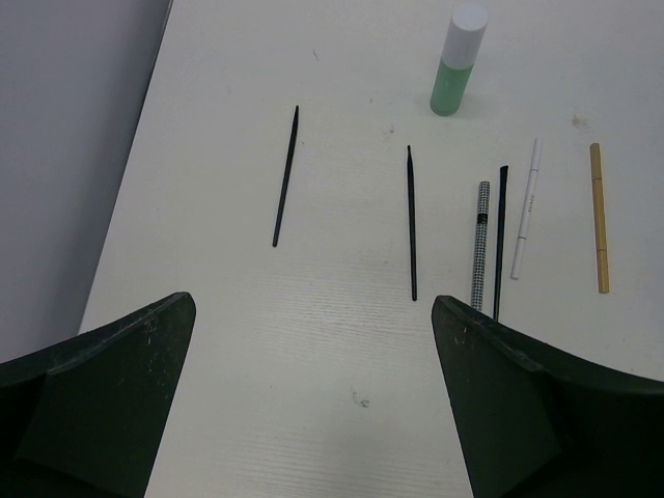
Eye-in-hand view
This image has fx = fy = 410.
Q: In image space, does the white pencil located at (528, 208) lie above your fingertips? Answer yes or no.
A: Yes.
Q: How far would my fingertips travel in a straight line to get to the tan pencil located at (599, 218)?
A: 35.2 centimetres.
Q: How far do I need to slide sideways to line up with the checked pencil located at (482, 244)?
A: Right by 15.0 centimetres.
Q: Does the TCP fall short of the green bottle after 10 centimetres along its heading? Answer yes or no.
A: Yes.
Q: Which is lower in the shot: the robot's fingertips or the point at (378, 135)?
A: The robot's fingertips.
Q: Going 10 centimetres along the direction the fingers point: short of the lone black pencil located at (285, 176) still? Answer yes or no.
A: Yes.
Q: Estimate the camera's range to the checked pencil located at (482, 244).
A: 38.0 centimetres.
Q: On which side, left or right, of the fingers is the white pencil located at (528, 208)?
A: Right.
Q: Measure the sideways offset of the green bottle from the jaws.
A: Right by 11.7 centimetres.
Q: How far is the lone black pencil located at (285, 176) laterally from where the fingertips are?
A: Left by 4.0 centimetres.
